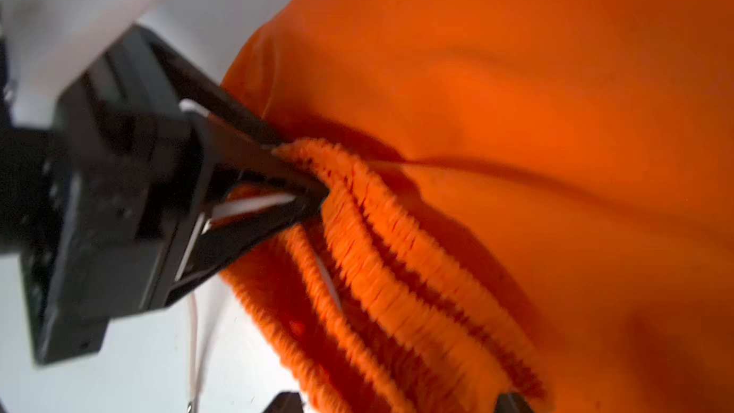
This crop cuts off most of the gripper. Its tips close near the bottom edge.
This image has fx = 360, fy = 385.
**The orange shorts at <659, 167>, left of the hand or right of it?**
Right!

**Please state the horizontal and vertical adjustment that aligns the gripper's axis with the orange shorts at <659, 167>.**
You'd move 104 mm right and 37 mm up.

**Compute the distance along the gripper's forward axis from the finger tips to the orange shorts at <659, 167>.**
Estimated 73 mm.

